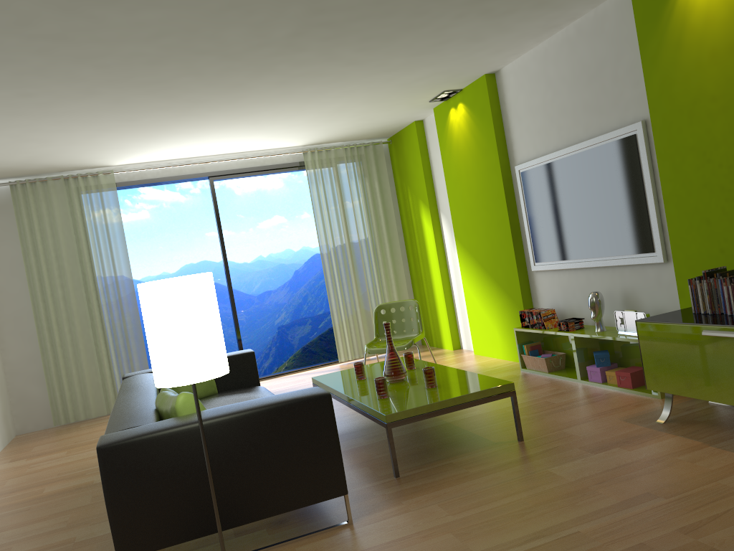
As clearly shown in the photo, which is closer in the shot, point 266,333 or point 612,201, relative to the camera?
point 612,201

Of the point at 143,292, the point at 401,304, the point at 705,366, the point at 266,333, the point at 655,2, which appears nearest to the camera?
the point at 143,292

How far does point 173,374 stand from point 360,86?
367cm

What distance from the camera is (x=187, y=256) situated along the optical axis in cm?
1317

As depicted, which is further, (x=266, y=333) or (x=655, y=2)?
(x=266, y=333)

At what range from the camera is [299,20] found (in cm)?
373

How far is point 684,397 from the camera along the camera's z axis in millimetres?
3981

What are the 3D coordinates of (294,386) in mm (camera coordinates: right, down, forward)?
(-767, 1167, 6700)

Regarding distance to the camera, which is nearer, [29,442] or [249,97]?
[249,97]

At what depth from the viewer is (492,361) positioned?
6222 mm

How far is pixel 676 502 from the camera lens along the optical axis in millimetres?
2593

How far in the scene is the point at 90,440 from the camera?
5.72m

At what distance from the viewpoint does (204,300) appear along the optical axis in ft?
7.80

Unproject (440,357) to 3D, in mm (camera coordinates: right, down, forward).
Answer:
(800, 894, 6924)

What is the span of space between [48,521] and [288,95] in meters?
3.53

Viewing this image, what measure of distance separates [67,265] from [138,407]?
3.95 metres

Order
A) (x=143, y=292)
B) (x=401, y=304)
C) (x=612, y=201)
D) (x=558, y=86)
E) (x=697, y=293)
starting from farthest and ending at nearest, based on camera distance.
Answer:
(x=401, y=304), (x=558, y=86), (x=612, y=201), (x=697, y=293), (x=143, y=292)

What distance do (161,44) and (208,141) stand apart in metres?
2.75

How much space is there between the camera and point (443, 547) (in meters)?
2.55

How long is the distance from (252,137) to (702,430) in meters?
4.93

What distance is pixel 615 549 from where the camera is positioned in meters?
2.31

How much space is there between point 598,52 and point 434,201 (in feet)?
9.80

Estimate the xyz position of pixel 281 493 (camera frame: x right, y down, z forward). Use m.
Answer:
(-0.38, 0.96, 2.81)
